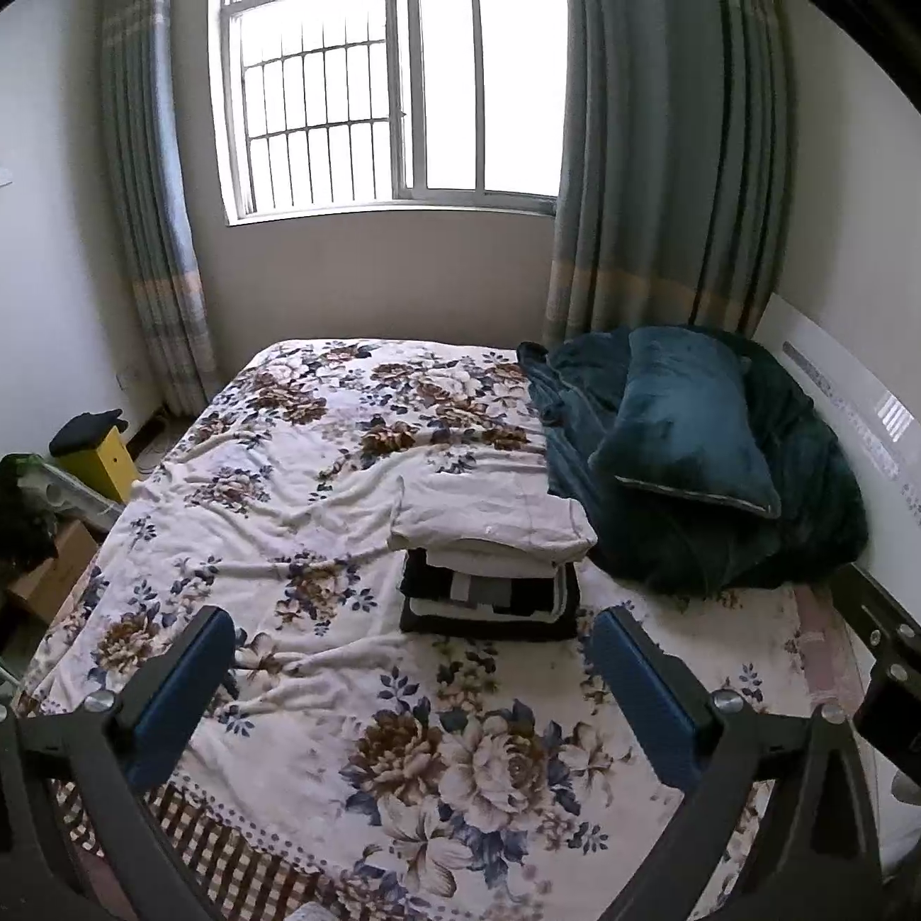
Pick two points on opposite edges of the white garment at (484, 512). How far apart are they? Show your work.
Real size ≈ 30.5 cm
Edge pixels: (395, 504), (588, 523)
Size in the image = sqrt((588 - 395)^2 + (523 - 504)^2) = 194 px
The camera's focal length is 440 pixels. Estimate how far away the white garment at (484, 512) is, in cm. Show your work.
Distance = focal length * real size / size in the image = 440 * 30.5 / 194 = 69.2 cm
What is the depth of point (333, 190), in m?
1.510
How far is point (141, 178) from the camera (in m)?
1.153
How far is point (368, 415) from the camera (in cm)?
118.7
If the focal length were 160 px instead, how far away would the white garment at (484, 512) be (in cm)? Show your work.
Distance = focal length * real size / size in the image = 160 * 30.5 / 194 = 25.2 cm
